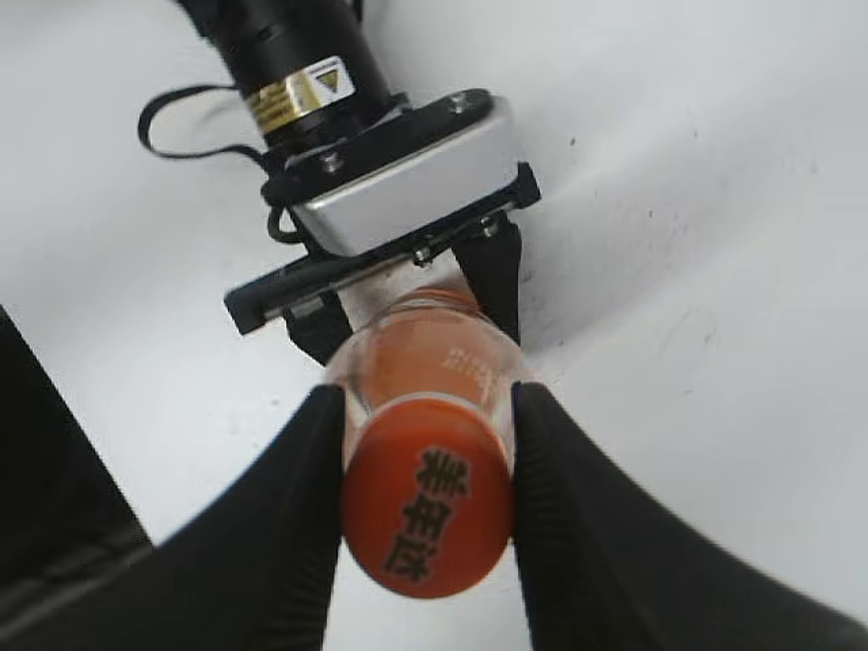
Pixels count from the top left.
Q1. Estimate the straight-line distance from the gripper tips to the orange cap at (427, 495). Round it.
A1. 2 cm from the fingertips.

